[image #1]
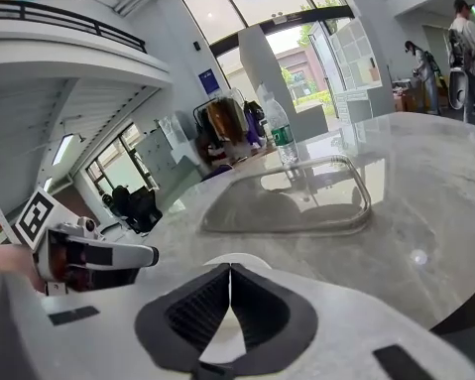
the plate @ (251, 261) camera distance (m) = 0.21
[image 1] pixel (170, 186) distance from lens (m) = 3.28
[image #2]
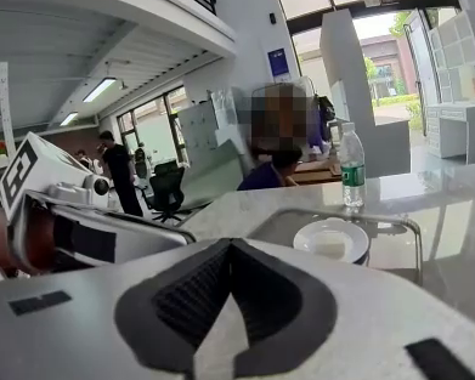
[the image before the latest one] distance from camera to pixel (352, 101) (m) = 2.02
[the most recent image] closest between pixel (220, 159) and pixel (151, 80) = pixel (220, 159)
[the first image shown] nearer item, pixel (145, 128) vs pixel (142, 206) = pixel (142, 206)
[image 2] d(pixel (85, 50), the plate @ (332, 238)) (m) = 3.36
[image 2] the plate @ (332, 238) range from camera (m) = 0.36
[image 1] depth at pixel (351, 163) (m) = 0.31
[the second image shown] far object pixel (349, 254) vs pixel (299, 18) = pixel (299, 18)
